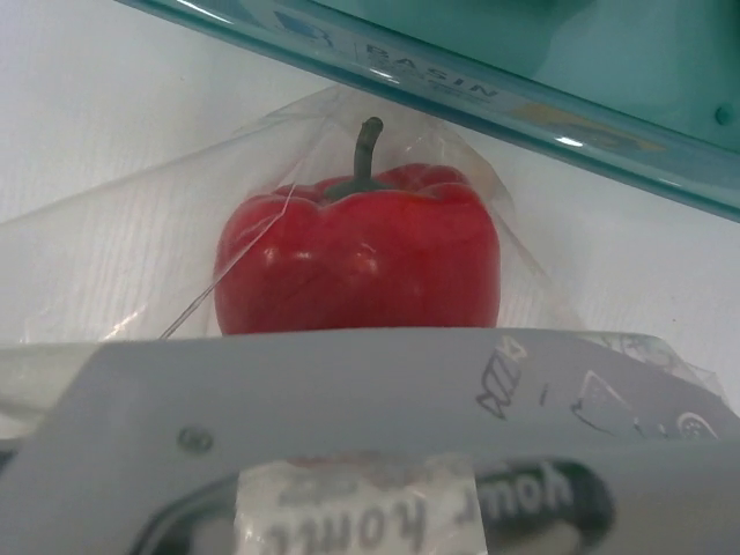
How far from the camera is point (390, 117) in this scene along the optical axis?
0.601 ft

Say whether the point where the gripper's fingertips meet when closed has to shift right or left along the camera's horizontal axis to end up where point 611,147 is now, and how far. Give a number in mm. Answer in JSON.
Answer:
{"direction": "right", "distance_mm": 76}

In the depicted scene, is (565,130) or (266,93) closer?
(565,130)

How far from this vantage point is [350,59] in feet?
0.437

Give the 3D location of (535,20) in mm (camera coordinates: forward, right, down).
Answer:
(183, 68, -107)

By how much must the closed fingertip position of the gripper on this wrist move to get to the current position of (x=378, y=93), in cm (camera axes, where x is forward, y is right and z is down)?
(2.9, 0.7, -9.4)

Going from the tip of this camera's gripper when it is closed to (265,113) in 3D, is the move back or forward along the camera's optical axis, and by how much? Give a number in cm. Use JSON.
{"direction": "forward", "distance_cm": 3.8}

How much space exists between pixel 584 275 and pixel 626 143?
7.7cm

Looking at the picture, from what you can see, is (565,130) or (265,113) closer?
(565,130)

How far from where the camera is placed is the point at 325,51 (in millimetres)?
135

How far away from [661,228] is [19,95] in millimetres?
276

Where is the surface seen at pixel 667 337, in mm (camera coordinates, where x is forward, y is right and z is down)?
(195, 130, 24)

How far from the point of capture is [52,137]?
0.187m

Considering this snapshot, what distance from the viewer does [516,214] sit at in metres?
0.191

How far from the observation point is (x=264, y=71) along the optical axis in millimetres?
185

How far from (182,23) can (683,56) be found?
0.205 metres

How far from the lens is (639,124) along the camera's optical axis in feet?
0.371

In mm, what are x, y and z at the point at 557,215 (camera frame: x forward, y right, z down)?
(191, 80, -28)

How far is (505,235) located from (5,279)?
21.2 cm

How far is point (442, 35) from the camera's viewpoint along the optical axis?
18.4 centimetres

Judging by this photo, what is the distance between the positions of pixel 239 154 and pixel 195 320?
73mm

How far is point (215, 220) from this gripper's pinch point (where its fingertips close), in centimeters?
8.7

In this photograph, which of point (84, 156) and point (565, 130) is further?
point (84, 156)

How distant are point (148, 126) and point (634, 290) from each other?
0.217m

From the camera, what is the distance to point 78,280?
197mm
